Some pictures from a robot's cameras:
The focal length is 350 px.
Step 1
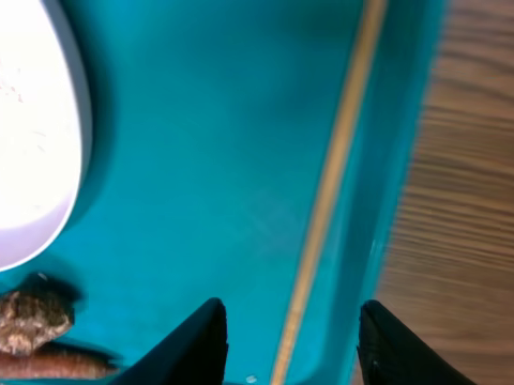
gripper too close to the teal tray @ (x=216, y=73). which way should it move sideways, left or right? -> right
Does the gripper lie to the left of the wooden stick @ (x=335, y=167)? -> Yes.
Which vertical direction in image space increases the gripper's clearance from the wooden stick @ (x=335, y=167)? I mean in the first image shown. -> down
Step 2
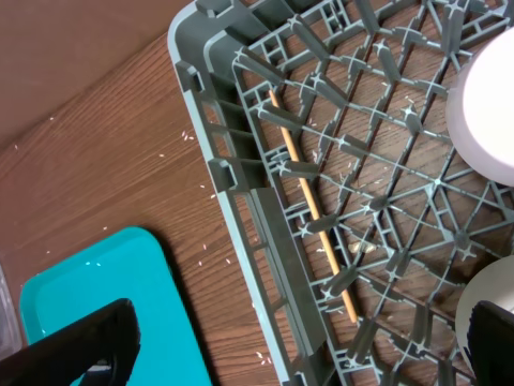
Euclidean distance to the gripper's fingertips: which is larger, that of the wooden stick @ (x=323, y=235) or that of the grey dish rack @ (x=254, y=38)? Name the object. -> grey dish rack
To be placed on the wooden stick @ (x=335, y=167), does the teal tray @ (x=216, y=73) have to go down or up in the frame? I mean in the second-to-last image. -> down
